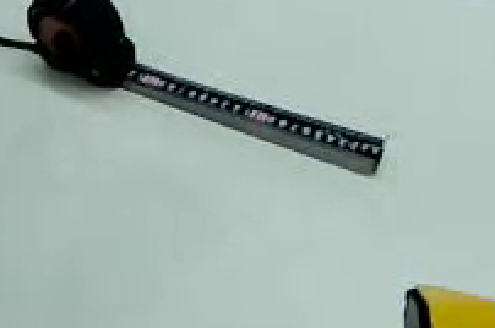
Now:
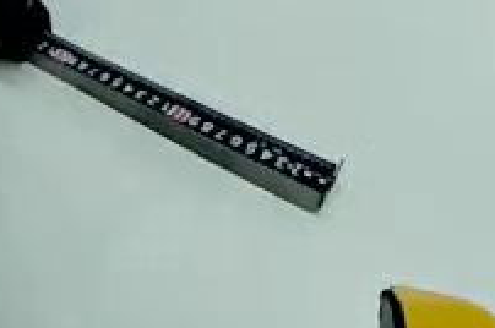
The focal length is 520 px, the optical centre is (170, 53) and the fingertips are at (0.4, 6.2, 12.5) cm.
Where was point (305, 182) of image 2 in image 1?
[362, 154]
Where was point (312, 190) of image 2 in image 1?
[368, 159]
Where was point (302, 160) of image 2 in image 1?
[358, 139]
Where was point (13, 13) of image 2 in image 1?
[107, 48]
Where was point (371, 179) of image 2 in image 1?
[412, 149]
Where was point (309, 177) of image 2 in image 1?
[365, 150]
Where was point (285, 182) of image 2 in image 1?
[346, 156]
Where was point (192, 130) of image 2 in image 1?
[270, 127]
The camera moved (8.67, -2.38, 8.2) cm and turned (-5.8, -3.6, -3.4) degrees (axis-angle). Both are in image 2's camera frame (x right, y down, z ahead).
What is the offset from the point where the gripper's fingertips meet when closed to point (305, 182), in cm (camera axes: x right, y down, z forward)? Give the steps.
Match in image 1: (362, 154)
Lens distortion: too large to triangulate
Estimated depth ≈ 27.3 cm
Right of the camera ≈ 7.4 cm
Down from the camera ≈ 7.1 cm
From the fingertips = (right, down, depth) - fingertips = (7.4, 7.1, 27.3) - (0.4, 6.2, 12.5) = (7.0, 0.9, 14.8) cm
Would closing now pinch that exact spot? no
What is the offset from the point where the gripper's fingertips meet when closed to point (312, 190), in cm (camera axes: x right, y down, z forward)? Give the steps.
Match in image 1: (368, 159)
Lens distortion: too large to triangulate
Estimated depth ≈ 27.0 cm
Right of the camera ≈ 7.8 cm
Down from the camera ≈ 7.5 cm
From the fingertips = (right, down, depth) - fingertips = (7.8, 7.5, 27.0) - (0.4, 6.2, 12.5) = (7.4, 1.3, 14.5) cm
Would closing now pinch that exact spot? no
